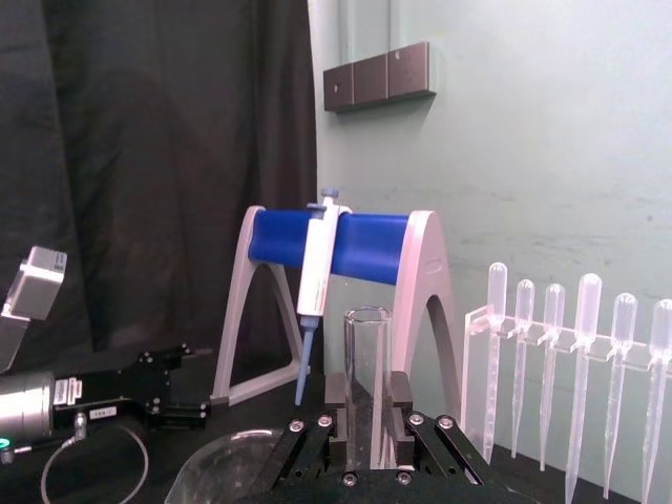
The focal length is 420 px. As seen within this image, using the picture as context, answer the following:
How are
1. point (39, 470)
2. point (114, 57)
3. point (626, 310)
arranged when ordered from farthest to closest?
point (114, 57) > point (39, 470) > point (626, 310)

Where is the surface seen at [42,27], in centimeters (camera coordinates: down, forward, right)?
(-35.0, 63.8, -45.5)

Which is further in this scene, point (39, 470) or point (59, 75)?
point (59, 75)

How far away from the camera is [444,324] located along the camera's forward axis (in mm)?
429

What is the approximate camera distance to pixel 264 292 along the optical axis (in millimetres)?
997

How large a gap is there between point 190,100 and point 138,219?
0.259 m

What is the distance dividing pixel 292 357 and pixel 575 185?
0.550m

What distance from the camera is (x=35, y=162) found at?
661 millimetres

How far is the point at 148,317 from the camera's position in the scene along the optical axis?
0.844m

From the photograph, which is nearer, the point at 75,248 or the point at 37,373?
the point at 37,373

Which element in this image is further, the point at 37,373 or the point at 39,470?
the point at 39,470

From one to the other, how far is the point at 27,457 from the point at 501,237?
75.5 cm

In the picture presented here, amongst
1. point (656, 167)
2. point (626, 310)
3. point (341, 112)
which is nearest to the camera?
point (626, 310)

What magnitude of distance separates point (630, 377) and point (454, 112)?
1.749ft

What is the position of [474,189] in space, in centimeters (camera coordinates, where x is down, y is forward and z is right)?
(-11.7, 76.3, 25.7)

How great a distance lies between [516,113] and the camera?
0.698m

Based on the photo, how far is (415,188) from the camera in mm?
846

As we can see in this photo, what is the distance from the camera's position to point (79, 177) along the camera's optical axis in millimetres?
714

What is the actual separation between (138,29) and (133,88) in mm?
102

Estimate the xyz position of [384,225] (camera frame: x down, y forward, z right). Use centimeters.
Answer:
(-2.8, 41.6, 5.0)

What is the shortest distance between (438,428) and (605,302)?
25.49 inches

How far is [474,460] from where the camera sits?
0.121m

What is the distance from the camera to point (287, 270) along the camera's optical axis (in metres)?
0.996
